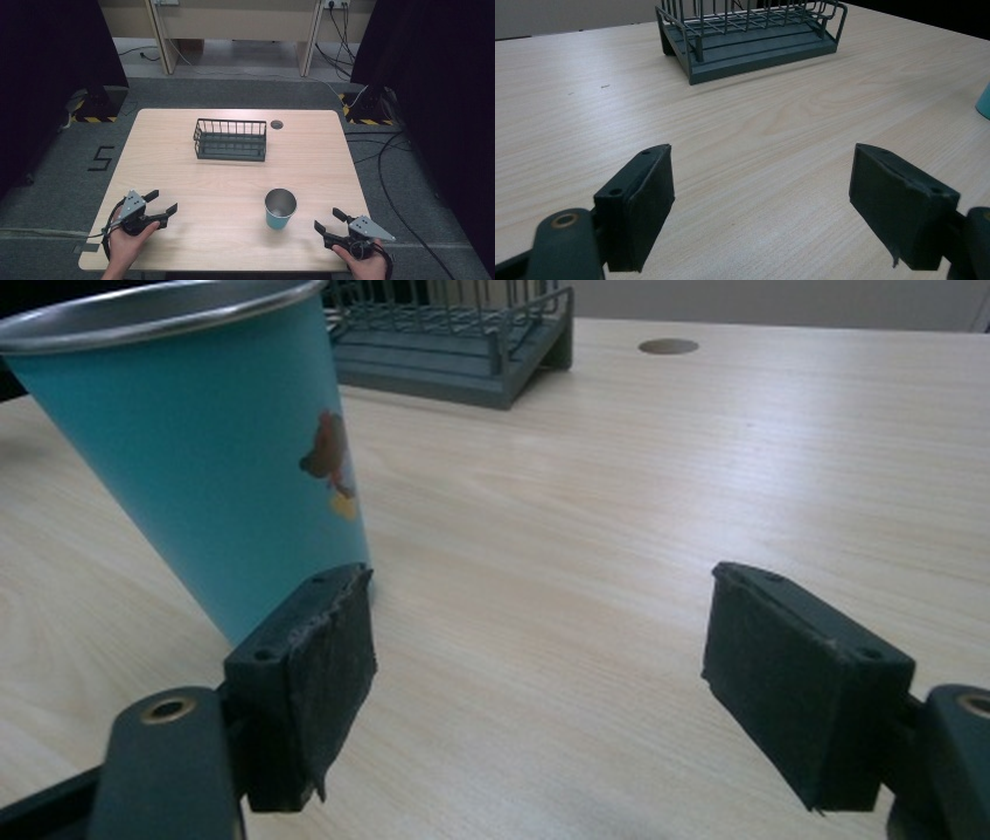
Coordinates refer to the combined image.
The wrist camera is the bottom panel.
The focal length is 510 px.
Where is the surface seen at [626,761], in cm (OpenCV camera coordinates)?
(3.7, 5.5, 13.9)

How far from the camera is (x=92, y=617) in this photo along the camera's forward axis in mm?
212

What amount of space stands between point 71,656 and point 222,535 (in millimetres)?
109

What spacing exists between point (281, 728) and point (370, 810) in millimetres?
81

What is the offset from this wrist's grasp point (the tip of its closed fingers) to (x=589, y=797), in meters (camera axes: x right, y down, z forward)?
(0.016, 0.053, 0.020)

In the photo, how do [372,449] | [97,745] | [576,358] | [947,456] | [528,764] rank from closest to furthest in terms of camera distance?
[528,764]
[97,745]
[947,456]
[372,449]
[576,358]

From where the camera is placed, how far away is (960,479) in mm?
229

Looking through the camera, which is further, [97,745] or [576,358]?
[576,358]

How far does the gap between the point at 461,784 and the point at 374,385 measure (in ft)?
1.153

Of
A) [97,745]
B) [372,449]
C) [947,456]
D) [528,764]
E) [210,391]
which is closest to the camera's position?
[210,391]

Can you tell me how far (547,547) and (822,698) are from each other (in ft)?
0.511

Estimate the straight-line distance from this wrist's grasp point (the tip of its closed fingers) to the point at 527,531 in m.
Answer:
0.121

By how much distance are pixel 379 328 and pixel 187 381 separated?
36.9 centimetres

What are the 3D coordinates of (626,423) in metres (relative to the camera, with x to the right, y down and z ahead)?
(0.082, -0.085, 0.311)

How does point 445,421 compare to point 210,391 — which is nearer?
point 210,391

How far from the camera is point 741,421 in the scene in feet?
0.980

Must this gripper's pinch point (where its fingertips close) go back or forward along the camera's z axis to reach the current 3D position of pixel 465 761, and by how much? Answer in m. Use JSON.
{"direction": "forward", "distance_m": 0.031}

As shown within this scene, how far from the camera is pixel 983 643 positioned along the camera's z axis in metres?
0.157

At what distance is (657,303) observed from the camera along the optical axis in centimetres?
157.0

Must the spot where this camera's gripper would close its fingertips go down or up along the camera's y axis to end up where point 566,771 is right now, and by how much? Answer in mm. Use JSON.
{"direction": "down", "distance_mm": 49}

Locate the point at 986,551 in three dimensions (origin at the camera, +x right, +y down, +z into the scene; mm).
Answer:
(185, -4, 189)

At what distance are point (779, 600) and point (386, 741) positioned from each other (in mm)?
115

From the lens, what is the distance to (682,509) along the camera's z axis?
9.13 inches

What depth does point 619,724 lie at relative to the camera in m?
0.148

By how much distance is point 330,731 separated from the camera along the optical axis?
78mm

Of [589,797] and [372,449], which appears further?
[372,449]

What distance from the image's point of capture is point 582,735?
0.146m
